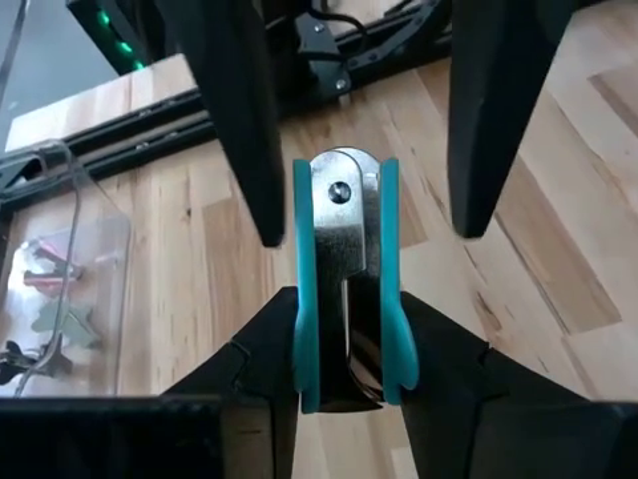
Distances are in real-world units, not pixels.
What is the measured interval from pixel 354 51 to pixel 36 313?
1.421 ft

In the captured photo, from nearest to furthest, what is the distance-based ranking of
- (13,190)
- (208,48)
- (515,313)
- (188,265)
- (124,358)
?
(208,48) < (515,313) < (124,358) < (188,265) < (13,190)

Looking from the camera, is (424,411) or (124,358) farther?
(124,358)

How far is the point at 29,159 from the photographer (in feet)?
1.71

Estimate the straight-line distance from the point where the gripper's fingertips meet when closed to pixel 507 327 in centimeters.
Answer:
24.3

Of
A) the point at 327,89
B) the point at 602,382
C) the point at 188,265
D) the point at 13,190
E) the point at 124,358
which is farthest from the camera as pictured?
the point at 13,190

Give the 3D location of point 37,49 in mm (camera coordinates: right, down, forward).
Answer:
(-1864, -1255, 2780)

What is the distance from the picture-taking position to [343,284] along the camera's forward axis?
0.09 meters

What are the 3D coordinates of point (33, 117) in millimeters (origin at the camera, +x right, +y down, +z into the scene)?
(-413, -176, 607)

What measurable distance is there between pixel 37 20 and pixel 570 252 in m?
3.80

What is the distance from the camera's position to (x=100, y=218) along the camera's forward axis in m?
0.47

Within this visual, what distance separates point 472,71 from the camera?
0.09 m

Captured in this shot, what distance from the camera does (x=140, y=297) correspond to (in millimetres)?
402

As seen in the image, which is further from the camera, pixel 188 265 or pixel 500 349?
pixel 188 265

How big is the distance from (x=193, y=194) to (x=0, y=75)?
3170mm

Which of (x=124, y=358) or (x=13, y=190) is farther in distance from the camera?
(x=13, y=190)

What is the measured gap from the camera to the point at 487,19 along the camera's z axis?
0.08 m

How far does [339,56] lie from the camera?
0.46 metres

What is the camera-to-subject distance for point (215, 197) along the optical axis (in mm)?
444

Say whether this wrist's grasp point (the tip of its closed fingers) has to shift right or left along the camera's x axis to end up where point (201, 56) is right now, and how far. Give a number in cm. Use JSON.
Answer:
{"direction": "left", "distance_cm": 2.8}

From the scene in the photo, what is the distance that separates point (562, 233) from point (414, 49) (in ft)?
0.80

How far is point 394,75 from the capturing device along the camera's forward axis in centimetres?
47.3

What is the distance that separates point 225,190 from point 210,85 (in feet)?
1.23

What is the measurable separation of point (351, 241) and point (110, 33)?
1.86 metres

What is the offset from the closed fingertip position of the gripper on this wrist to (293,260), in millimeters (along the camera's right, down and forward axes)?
(-30, -2, 273)

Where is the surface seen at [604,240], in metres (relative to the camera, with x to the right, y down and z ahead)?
(0.214, 0.001, 0.328)

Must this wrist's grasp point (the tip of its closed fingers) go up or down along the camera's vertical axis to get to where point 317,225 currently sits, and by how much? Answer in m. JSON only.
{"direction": "up", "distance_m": 0.023}
